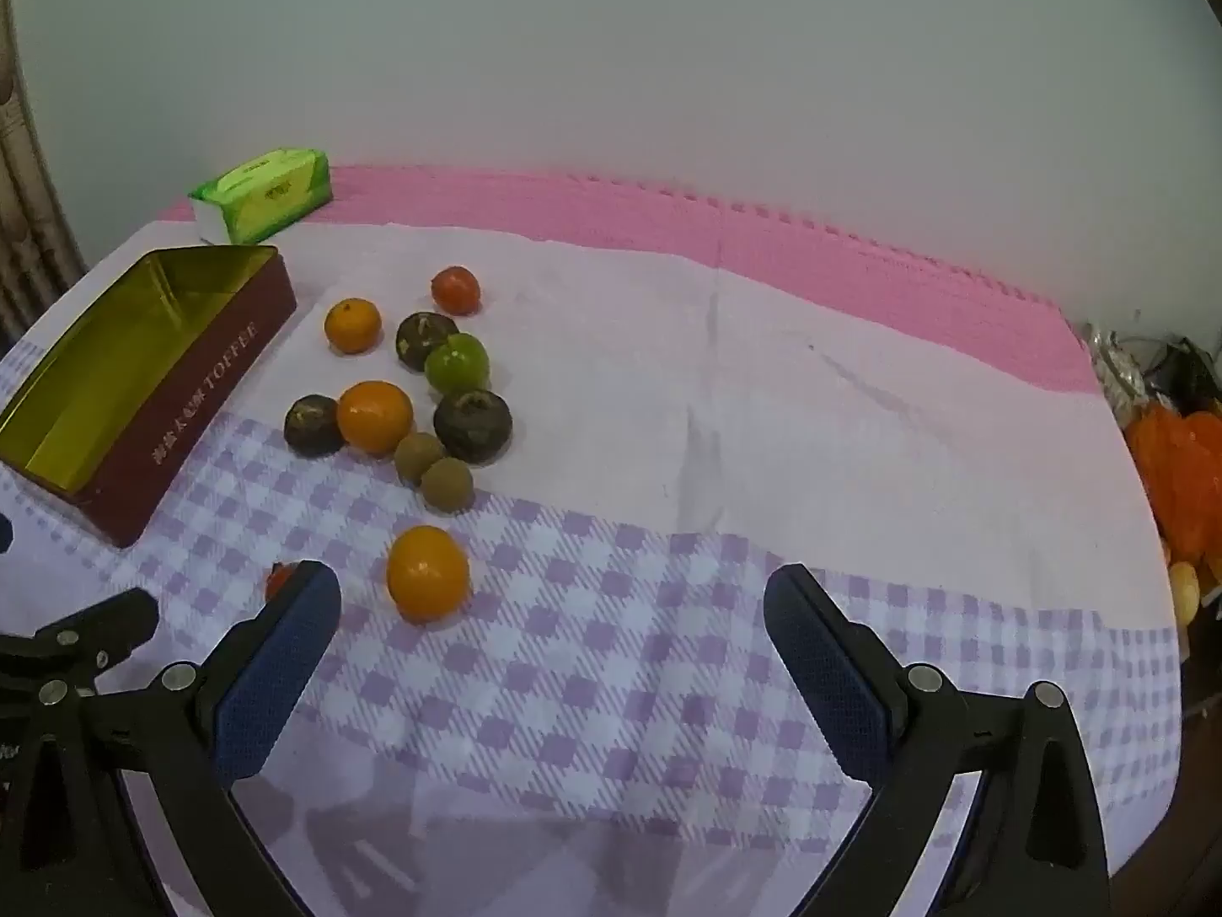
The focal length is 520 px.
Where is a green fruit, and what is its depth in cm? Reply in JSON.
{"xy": [461, 365], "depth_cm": 27.9}
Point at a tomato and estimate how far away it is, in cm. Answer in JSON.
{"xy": [456, 288], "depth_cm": 33.9}
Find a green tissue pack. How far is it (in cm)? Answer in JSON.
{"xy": [274, 190], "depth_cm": 42.7}
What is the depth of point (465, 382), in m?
0.281
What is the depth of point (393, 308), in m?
0.359
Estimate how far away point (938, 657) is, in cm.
18.5
